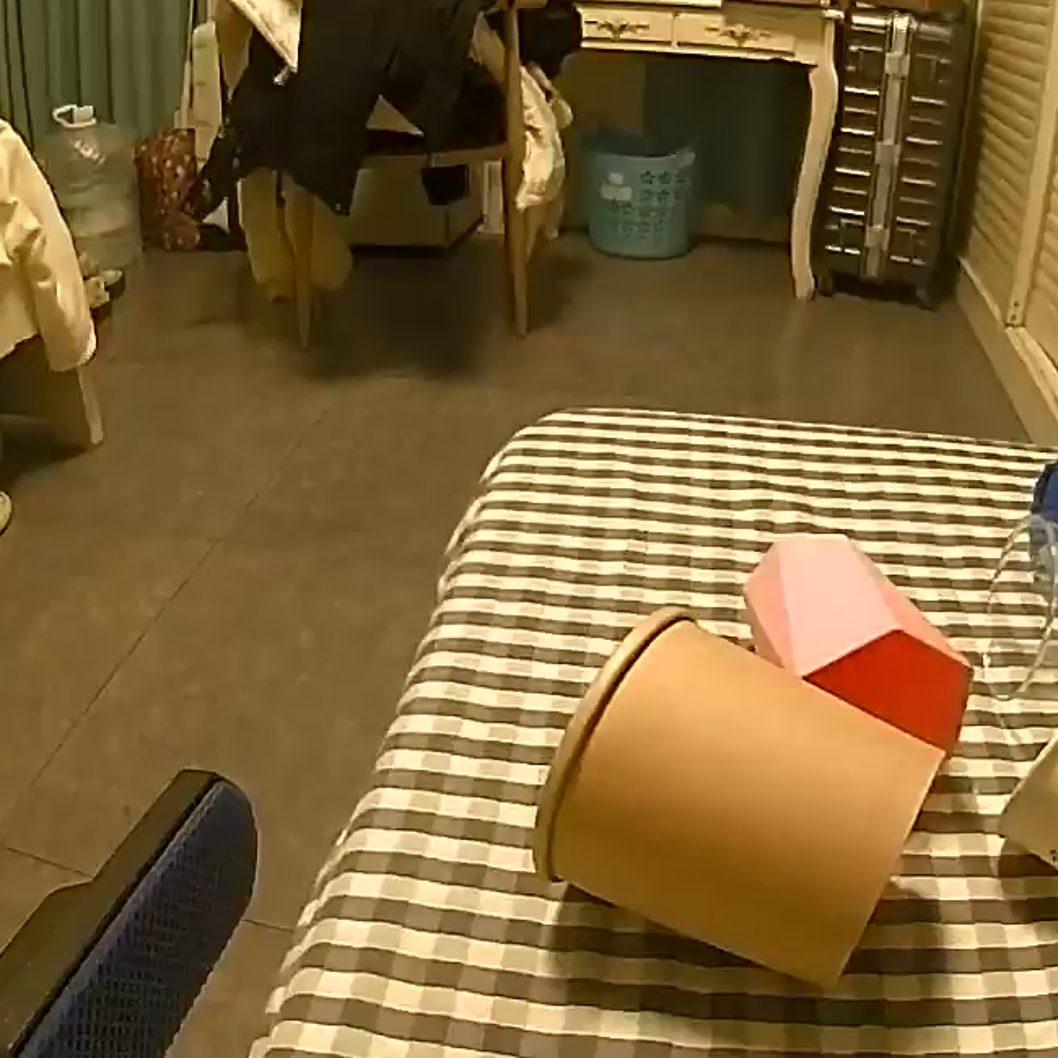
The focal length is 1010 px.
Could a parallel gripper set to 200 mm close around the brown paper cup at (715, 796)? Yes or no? Yes.
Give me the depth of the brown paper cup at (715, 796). About 236 mm.
